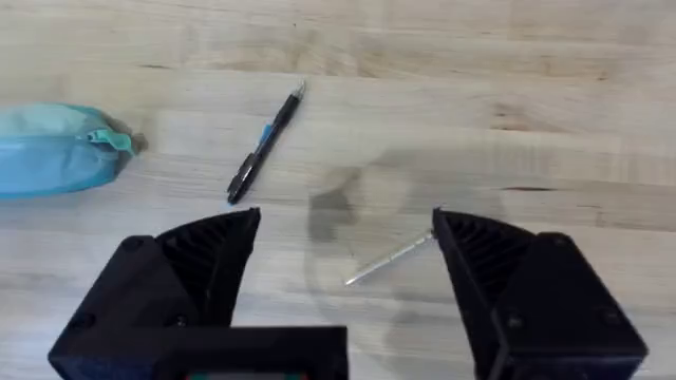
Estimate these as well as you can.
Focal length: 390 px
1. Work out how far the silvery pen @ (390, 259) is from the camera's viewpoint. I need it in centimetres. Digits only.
39
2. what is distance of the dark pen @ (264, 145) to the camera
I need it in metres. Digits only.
0.39
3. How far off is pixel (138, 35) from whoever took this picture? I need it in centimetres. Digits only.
41
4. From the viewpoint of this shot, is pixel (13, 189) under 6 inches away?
Nope.
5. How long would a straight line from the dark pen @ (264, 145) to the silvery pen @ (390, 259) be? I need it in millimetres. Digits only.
173
